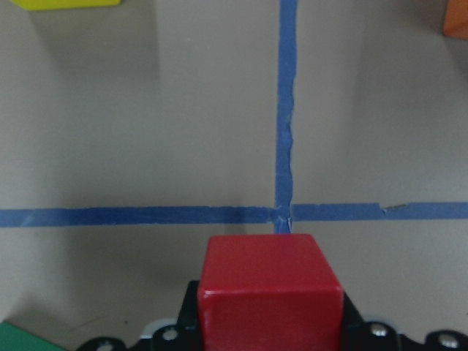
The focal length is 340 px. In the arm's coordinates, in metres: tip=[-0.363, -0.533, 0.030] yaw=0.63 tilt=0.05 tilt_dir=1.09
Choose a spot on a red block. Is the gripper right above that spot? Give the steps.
Red block: at (270, 290)
Where the gripper would land: (262, 298)
Offset right in the picture ≈ -0.002 m
Offset up in the picture ≈ 0.021 m
Picture right, in the arm's axes = (cos(yaw), sin(yaw)) = (cos(0.63), sin(0.63)) = (0.808, 0.589)
Picture up, in the arm's axes = (-sin(yaw), cos(yaw)) = (-0.589, 0.808)
Move = offset right × picture right + offset up × picture up = -0.002 × (0.808, 0.589) + 0.021 × (-0.589, 0.808) = (-0.014, 0.016) m
Goal = tip + move = (-0.363, -0.533) + (-0.014, 0.016) = (-0.377, -0.517) m
Distance to move = √((-0.014)² + 0.016²) = 0.021 m
Lined up (within 0.02 m)? 0.021 ≥ 0.02, so no
